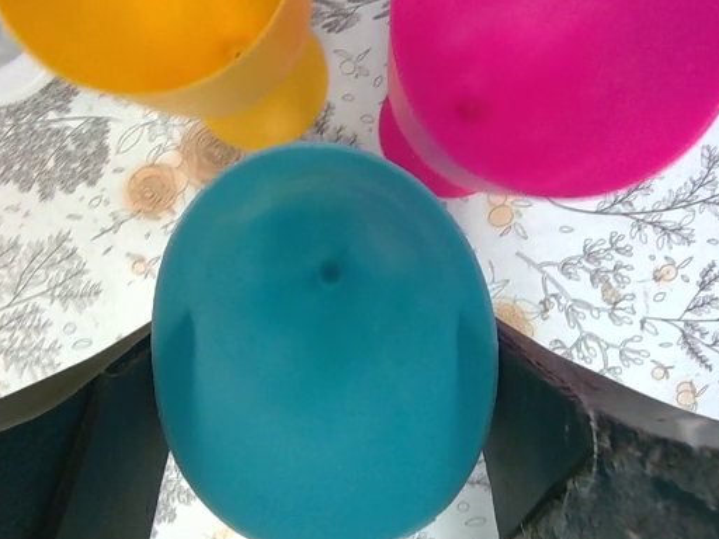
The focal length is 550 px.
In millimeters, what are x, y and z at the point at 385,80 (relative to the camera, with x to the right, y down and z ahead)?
(14, -101, 290)

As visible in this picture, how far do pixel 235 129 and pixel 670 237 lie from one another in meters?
0.240

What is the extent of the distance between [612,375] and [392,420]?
236mm

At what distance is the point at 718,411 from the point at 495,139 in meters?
0.217

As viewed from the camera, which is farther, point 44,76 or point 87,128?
point 87,128

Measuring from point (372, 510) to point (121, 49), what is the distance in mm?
152

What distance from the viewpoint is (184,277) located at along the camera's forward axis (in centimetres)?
11.1

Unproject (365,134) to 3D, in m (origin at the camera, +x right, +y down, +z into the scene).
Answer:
(0.003, -0.073, 0.293)

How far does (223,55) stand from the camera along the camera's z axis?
0.226 metres

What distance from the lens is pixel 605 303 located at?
0.303 m

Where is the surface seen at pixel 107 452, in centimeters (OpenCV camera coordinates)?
(-4.3, 3.1, 9.2)

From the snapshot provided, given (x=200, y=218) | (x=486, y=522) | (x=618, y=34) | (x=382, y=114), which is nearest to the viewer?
(x=200, y=218)

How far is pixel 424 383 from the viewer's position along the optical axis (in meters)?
0.113

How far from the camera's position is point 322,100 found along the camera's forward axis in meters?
0.290

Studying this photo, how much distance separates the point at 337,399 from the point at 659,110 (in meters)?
0.104

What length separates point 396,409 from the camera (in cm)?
11.2

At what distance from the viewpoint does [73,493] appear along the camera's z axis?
0.080 m

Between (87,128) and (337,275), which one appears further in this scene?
(87,128)

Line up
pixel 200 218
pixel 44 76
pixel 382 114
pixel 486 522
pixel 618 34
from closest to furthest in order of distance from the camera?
pixel 200 218 → pixel 618 34 → pixel 44 76 → pixel 382 114 → pixel 486 522

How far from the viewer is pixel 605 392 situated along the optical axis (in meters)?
0.091

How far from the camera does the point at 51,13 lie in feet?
0.458

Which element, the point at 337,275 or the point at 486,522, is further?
the point at 486,522

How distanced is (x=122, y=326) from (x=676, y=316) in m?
0.304
